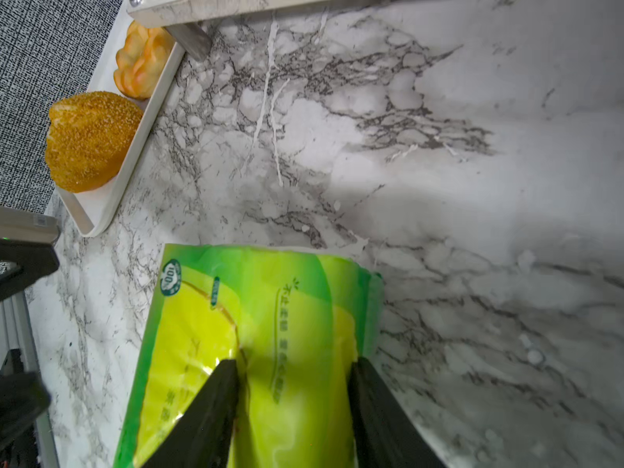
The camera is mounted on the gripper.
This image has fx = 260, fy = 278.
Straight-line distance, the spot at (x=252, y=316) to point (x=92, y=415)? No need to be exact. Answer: 271 mm
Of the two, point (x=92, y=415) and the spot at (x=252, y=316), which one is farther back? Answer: point (x=92, y=415)
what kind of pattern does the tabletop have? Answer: it has a marble look with dark veins running through it.
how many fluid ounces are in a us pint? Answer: 16 fluid ounces
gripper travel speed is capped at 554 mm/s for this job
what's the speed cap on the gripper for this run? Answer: 554 mm/s
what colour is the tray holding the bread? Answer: the tray is white.
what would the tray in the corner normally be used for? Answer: it's normally used for holding or serving food.
